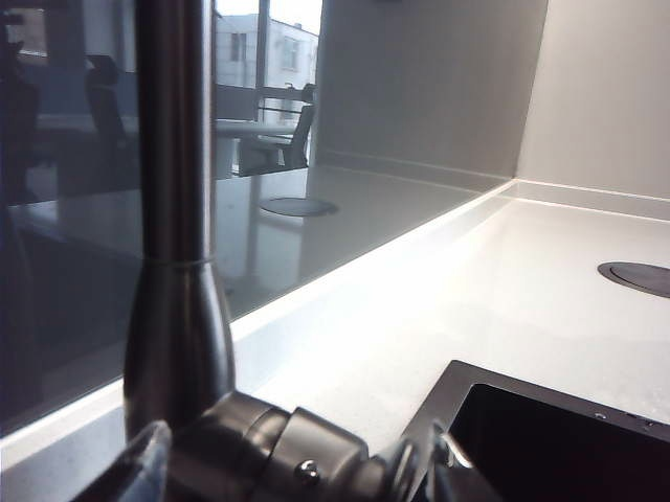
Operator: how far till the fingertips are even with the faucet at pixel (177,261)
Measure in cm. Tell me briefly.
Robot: About 7.3 centimeters along the axis.
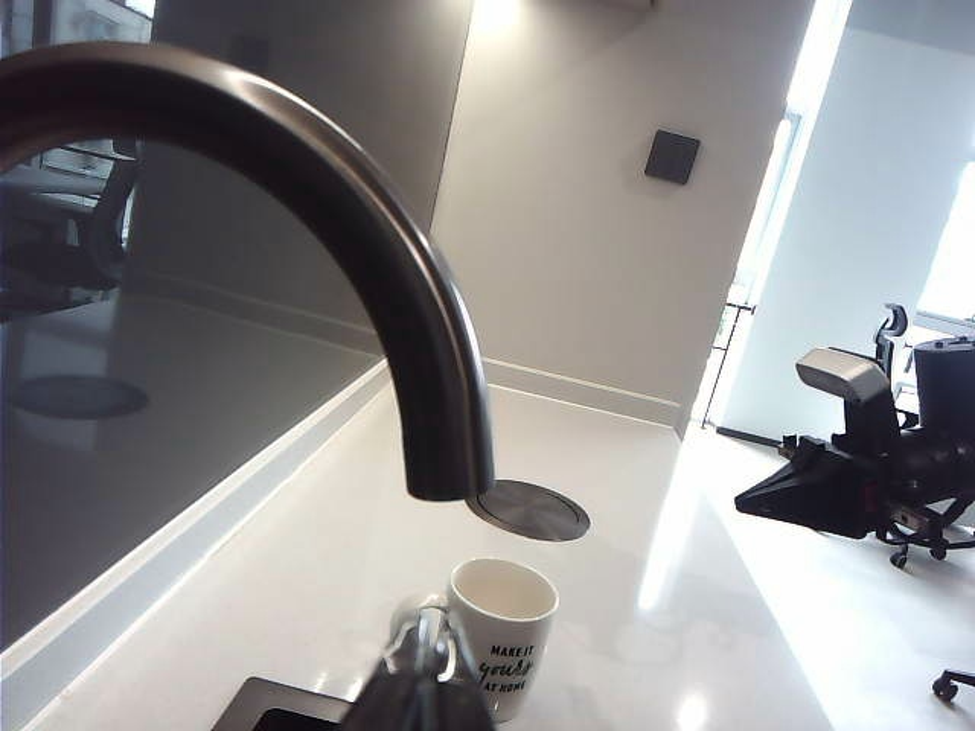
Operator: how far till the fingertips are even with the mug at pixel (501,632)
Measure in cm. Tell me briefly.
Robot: About 28.2 centimeters along the axis.
